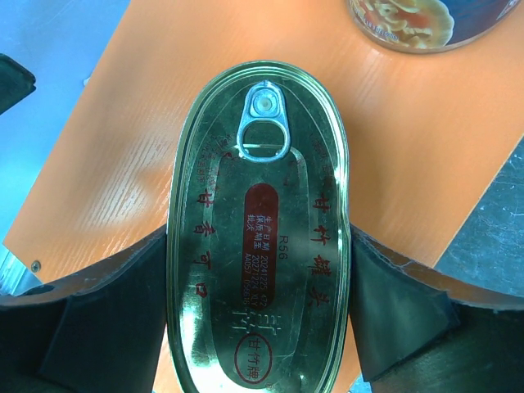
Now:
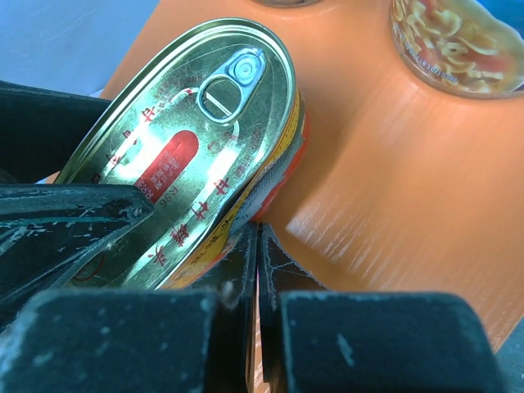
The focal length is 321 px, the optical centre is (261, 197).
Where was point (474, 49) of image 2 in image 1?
[402, 8]
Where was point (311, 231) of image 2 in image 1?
hidden
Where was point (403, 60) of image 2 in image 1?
[354, 22]
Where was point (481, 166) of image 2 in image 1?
[423, 113]
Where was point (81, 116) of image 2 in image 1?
moved
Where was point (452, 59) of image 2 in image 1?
[388, 19]
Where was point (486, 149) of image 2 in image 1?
[427, 97]
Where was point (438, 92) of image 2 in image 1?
[386, 51]
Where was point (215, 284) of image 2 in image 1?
on the gripper
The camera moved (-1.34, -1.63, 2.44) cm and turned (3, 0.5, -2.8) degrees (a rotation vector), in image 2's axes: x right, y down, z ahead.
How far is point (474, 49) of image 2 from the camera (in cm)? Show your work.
Match in image 1: (402, 8)
Lens distortion: small
Without the rotation = (402, 8) rotated by (-3, -0.5, 2.8) degrees = (403, 37)
Shift in x = 403 − 474 = -71 px
Pixels from centre = 403 − 261 = 142 px
Depth = (focal length × move right − pixels from centre × move ahead) / shift = (321 × (-1.34) − 142 × 2.44) / (-71) = (-430.14 − 346.48) / (-71) = -776.62 / (-71) = 10.9 cm
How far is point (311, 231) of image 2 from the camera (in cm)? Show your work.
Match in image 1: hidden, so can't triangulate
Depth by eye ≈ 15.0 cm
